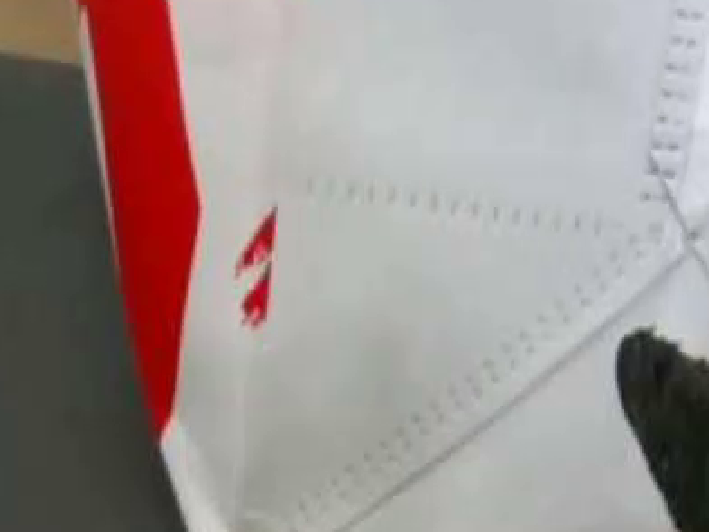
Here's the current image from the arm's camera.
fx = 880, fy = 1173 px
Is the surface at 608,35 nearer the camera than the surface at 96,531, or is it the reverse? The surface at 608,35
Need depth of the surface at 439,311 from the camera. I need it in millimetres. 222 mm
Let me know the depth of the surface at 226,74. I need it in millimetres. 211 mm
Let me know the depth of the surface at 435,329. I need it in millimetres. 223 mm
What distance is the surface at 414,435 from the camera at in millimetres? 228 mm
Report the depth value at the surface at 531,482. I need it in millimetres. 236 mm
